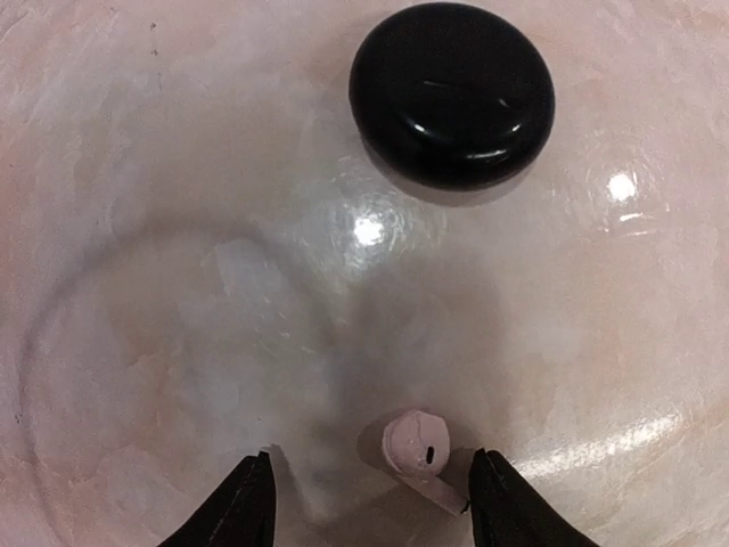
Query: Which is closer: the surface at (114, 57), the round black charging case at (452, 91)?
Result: the round black charging case at (452, 91)
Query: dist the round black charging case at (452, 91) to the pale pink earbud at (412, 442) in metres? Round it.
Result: about 0.08 metres
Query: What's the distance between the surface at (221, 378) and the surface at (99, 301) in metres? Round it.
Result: about 0.05 metres
